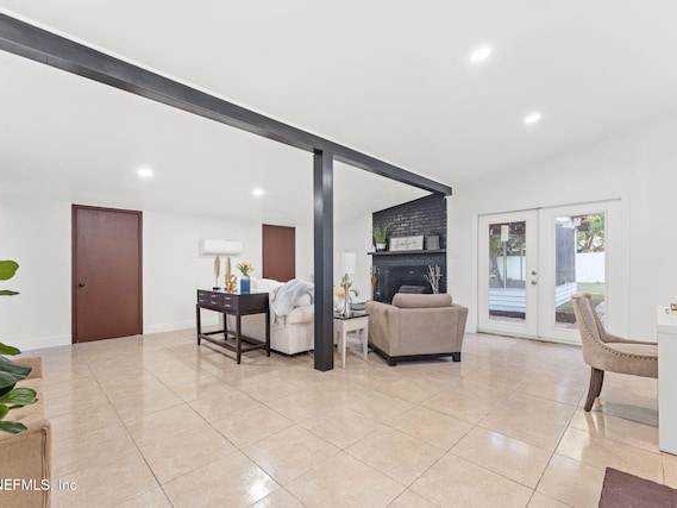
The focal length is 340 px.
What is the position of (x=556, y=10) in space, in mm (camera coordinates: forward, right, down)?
(2312, 1438, -1616)

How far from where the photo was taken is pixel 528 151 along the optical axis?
474cm

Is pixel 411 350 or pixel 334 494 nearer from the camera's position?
pixel 334 494

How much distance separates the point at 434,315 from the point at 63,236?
5.16 meters

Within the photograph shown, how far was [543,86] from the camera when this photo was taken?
3.16 m

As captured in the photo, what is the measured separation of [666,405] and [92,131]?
4.73 metres

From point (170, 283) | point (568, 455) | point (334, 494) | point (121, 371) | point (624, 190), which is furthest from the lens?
point (170, 283)

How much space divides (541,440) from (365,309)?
230 centimetres

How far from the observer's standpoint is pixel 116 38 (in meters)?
2.01

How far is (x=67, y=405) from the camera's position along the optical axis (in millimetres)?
2695

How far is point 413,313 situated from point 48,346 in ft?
16.2

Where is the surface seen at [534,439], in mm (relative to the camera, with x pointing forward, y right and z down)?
(2283, 1283, 1217)

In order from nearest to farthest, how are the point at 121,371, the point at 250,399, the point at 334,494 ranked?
the point at 334,494
the point at 250,399
the point at 121,371

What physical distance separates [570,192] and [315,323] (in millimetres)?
4008

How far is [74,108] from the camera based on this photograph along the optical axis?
261cm

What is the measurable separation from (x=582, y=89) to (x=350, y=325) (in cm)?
328

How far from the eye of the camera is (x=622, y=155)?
4485 mm

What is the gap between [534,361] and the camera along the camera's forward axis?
4.10 m

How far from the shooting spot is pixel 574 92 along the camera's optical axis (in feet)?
11.0

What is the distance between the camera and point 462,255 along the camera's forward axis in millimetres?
5842

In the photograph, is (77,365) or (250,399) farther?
(77,365)

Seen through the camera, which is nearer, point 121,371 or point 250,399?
point 250,399

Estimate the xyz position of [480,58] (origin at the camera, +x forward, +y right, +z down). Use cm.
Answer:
(266, 108, -150)
